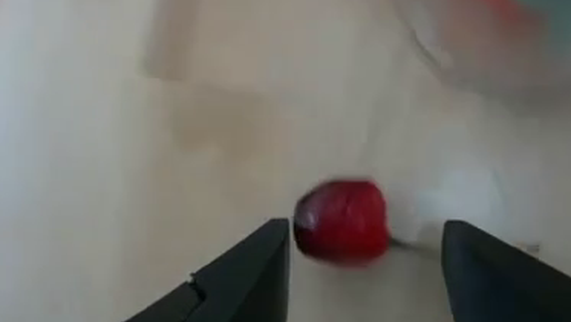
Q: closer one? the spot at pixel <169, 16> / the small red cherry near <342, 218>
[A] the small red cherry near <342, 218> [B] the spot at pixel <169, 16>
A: A
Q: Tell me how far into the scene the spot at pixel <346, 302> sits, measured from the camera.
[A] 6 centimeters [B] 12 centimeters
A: B
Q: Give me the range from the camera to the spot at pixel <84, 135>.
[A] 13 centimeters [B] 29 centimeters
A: A
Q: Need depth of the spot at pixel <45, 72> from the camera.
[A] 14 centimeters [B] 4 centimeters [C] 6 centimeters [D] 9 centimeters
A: A
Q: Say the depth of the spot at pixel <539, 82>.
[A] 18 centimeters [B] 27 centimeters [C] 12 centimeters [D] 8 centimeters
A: C
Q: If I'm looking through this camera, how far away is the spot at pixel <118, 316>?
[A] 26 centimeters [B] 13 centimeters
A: B
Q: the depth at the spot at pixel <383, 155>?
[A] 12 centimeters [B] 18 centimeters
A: A
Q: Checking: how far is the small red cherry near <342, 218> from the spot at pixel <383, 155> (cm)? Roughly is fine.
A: 3 centimeters
